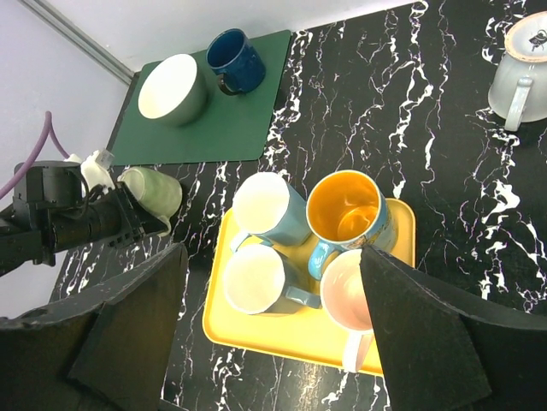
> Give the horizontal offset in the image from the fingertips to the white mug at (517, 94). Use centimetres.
Just about 27.7 cm right.
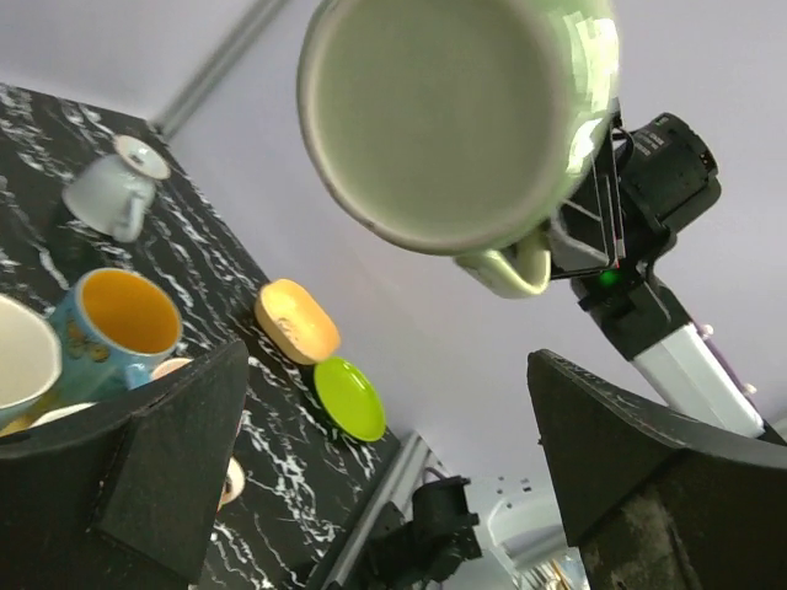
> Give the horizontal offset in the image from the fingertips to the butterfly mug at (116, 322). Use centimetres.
Just about 23.5 cm left.
